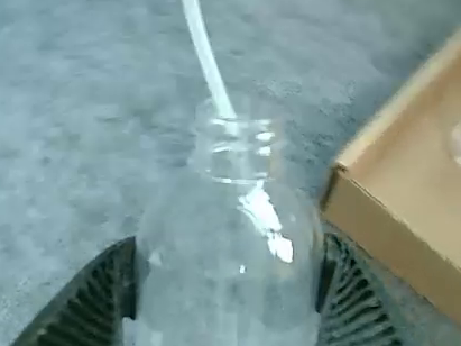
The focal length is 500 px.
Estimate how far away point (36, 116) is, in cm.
24.6
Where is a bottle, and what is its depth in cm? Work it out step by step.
Location: (228, 257)
Endpoints: (137, 258), (320, 263)
Span in pixels = sqrt((320 - 137)^2 + (263 - 258)^2) = 183 px
Actual span ≈ 4.4 cm
Distance = focal length * actual span / span in pixels = 500 * 4.4 / 183 = 12.0 cm
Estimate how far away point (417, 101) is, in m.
0.22
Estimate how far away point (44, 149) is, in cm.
23.6
